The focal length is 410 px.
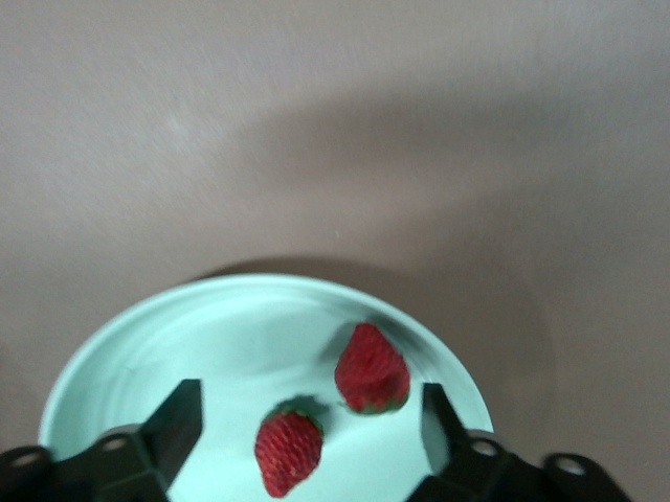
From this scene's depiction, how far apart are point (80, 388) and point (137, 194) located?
0.090 metres

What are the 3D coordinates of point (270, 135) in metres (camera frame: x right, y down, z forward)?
(-0.027, -0.048, 0.162)

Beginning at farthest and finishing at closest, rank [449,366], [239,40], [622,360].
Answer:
1. [622,360]
2. [449,366]
3. [239,40]

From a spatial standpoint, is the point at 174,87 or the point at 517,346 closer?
the point at 174,87

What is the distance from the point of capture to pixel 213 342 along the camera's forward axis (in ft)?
0.595

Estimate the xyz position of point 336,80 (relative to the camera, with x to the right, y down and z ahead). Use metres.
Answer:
(-0.001, -0.068, 0.156)

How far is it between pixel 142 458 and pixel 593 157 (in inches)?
7.54

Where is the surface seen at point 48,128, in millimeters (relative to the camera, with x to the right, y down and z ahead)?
(-115, -51, 159)

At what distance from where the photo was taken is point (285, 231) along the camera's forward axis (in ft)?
0.568

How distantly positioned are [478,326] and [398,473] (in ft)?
0.277

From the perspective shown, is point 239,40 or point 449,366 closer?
point 239,40

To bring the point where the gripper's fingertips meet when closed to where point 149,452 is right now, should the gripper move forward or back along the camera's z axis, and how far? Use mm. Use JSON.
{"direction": "back", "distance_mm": 51}

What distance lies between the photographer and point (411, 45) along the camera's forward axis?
153 millimetres

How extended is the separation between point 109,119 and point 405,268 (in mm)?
135

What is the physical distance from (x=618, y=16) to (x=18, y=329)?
0.926 ft

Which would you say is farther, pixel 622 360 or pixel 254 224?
pixel 622 360

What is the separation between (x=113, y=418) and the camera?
18.8 cm

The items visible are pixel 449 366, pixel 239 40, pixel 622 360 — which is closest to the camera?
pixel 239 40

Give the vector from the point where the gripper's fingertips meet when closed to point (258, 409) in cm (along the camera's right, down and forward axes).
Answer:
(-2.8, 1.1, 2.7)

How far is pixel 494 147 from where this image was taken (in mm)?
165

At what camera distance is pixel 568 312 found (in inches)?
7.33

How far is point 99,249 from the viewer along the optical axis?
0.173m

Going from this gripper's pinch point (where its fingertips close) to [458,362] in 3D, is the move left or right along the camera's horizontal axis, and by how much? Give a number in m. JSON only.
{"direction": "right", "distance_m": 0.061}

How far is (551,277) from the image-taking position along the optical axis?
181mm

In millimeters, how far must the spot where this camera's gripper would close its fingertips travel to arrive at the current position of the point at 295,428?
18

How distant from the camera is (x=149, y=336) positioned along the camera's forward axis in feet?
0.585
